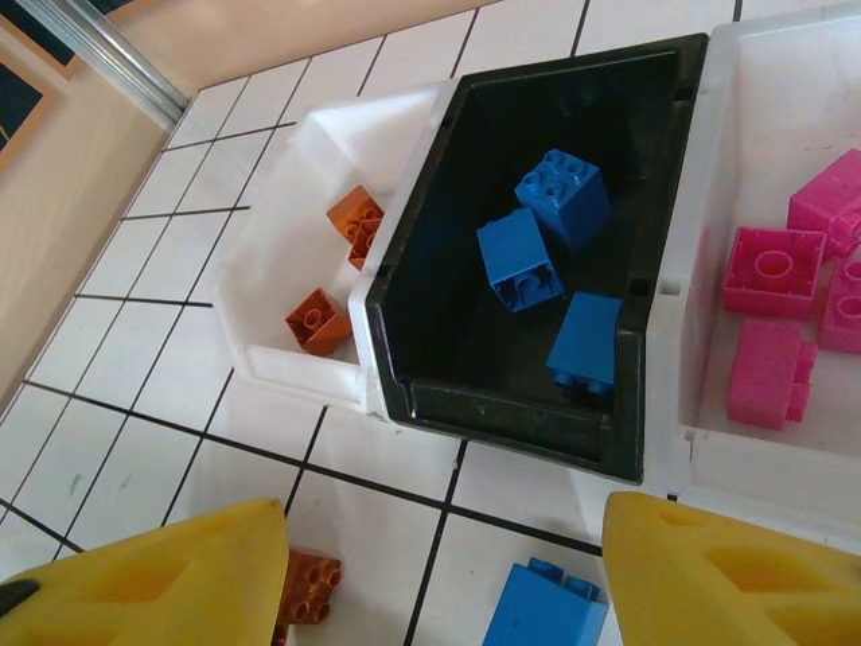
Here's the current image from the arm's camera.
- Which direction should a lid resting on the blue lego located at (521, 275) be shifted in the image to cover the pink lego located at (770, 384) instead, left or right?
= right
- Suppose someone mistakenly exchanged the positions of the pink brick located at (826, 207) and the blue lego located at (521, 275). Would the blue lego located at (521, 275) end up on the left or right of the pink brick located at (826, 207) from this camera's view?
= right
